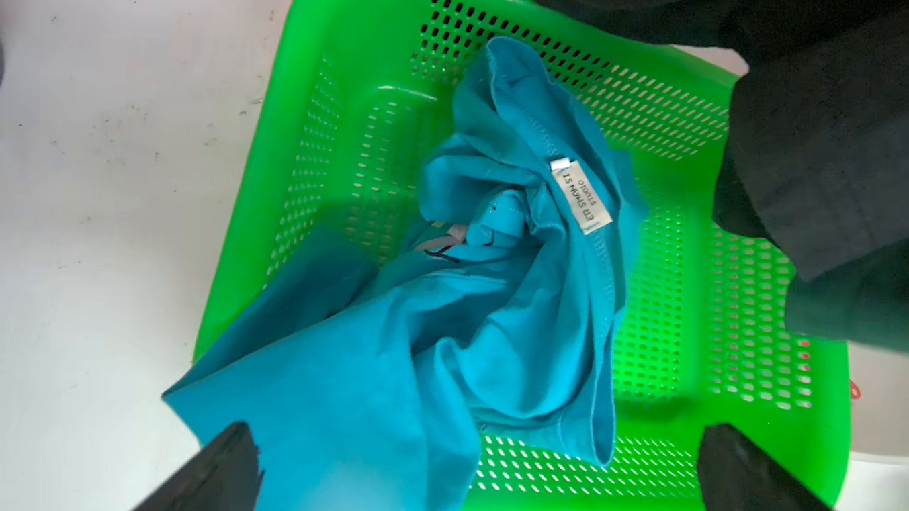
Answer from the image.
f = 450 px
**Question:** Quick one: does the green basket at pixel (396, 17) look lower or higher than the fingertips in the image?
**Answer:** higher

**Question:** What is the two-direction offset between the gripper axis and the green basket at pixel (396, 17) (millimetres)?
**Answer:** left by 44 mm, up by 55 mm

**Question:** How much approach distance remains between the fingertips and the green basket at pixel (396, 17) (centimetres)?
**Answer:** 22 cm

